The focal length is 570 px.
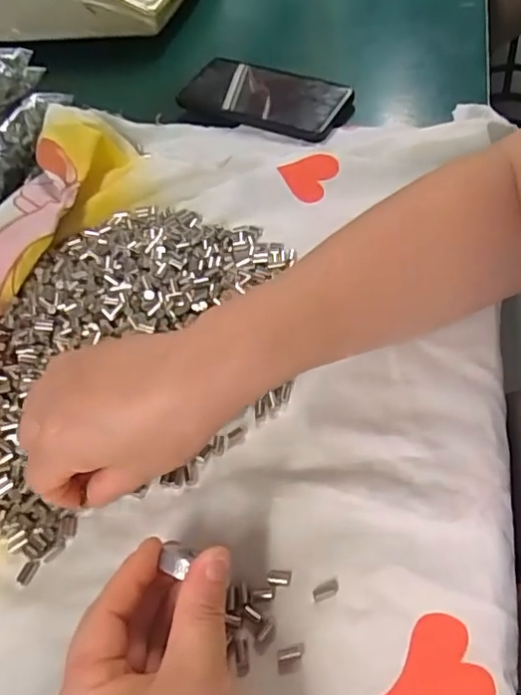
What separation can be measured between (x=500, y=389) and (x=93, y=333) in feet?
0.87

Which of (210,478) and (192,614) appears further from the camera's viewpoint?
(210,478)

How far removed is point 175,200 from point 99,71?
349 millimetres

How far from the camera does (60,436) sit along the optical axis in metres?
0.27

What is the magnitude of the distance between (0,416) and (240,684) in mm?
208

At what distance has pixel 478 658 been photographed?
0.24 meters

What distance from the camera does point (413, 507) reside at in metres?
0.29

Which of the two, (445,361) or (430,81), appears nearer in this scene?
(445,361)

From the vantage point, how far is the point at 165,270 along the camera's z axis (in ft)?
1.34

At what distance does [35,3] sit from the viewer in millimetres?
653

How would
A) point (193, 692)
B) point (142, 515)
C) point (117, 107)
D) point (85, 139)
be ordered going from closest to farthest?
point (193, 692), point (142, 515), point (85, 139), point (117, 107)

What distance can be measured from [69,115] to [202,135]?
0.12m

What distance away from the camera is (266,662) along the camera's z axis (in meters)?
0.26

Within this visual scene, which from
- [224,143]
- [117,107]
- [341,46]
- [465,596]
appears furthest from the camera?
[117,107]

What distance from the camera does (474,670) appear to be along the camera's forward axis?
0.792ft

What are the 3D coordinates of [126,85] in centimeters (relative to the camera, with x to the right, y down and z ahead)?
(-16.5, -33.6, 75.5)

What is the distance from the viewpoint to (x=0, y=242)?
0.44 m

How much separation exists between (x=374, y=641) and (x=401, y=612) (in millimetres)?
18

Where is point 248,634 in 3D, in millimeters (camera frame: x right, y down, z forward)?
(-3, 135, 272)

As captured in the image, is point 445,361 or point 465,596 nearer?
point 465,596

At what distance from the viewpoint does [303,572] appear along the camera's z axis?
11.22 inches

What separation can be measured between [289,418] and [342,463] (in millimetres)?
43

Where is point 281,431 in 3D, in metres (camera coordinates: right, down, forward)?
(0.015, 0.049, 0.334)
